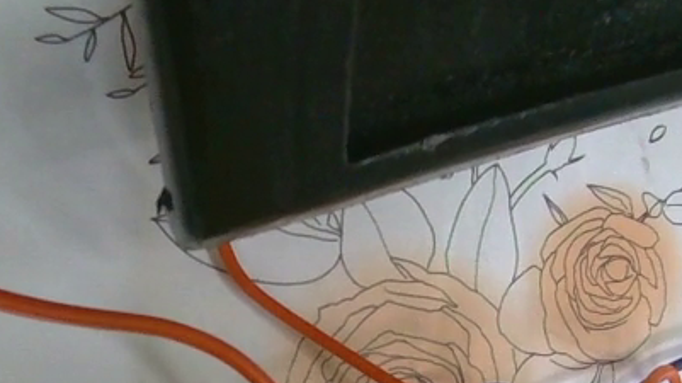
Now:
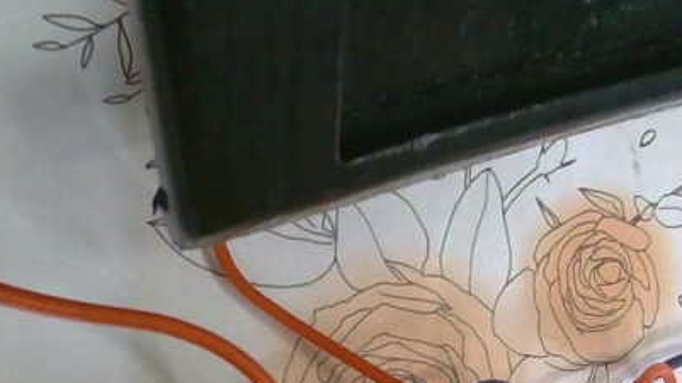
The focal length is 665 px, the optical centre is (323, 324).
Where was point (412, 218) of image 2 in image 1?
[418, 215]
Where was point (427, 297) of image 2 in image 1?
[433, 294]
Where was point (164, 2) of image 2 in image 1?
[169, 3]
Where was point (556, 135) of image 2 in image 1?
[566, 134]
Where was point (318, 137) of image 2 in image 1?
[326, 138]
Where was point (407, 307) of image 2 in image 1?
[412, 304]
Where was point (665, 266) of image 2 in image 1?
[673, 264]
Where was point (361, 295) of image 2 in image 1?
[366, 292]
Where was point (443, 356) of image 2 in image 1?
[448, 354]
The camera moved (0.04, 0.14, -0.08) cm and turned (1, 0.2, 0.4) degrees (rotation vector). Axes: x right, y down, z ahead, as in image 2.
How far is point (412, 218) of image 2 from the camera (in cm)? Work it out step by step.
Same point in image 1: (418, 215)
Lens distortion: small
Without the rotation = (418, 215) rotated by (-1, -0.2, -0.4) degrees = (415, 226)
Shift in y = 226 - 218 = 8 px, too small to triangulate
Depth by eye ≈ 10.0 cm
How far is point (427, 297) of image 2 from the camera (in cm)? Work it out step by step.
Same point in image 1: (433, 294)
Lens distortion: small
Without the rotation = (433, 294) rotated by (-1, -0.2, -0.4) degrees = (430, 305)
Shift in y = 305 - 297 = 8 px, too small to triangulate
Depth by eye ≈ 10.1 cm
